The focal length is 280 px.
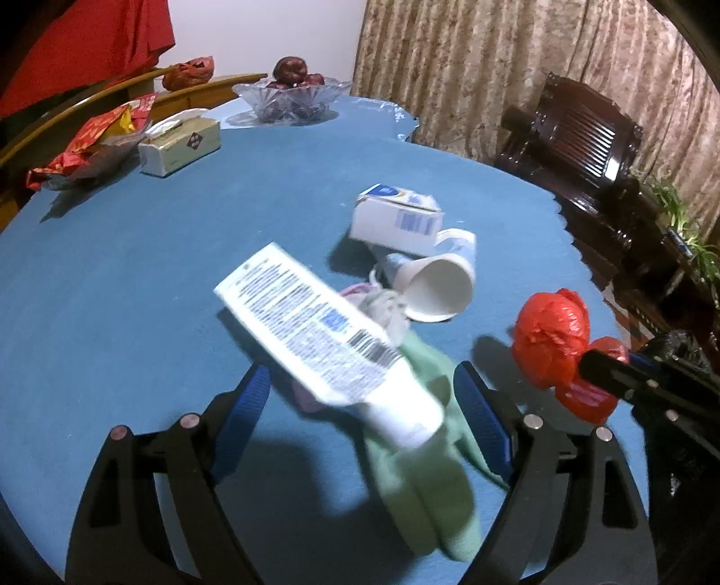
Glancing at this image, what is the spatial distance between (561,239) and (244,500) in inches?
17.04

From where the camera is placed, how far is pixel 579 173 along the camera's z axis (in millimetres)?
1148

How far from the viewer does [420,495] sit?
10.1cm

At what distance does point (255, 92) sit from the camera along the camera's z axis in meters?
0.415

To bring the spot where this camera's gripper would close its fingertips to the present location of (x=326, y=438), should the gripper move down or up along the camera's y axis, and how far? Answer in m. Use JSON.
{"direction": "down", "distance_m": 0.039}

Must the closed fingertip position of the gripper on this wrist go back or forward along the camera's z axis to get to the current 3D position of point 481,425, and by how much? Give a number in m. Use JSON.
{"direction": "back", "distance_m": 0.048}

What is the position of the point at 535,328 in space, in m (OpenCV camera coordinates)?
(0.093, 0.018, 0.127)

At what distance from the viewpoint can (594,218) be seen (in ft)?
2.803

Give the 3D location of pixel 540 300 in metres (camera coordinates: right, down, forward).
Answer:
(0.099, 0.003, 0.132)

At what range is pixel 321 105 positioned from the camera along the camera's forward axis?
480 mm

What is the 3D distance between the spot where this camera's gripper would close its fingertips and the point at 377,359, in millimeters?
21

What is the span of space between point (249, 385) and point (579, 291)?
32.0cm

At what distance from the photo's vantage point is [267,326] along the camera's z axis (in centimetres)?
12.5

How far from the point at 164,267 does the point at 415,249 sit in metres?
0.202

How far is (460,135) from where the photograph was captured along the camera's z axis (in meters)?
1.765

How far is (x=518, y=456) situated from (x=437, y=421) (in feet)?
0.154

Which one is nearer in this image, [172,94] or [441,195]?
[441,195]

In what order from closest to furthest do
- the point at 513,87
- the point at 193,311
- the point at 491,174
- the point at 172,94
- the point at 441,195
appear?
the point at 193,311
the point at 441,195
the point at 491,174
the point at 172,94
the point at 513,87

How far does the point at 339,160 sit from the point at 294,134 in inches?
5.37

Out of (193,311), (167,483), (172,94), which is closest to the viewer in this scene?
(167,483)

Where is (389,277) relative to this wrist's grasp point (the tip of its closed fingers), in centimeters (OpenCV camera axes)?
(1.7, -4.6, 4.5)

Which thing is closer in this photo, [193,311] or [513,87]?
[193,311]

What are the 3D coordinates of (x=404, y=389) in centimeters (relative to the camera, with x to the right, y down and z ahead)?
(1.7, 3.8, 10.6)

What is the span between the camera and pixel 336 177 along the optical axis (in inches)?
12.29

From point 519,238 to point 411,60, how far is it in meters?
2.168

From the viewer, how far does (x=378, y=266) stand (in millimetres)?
197
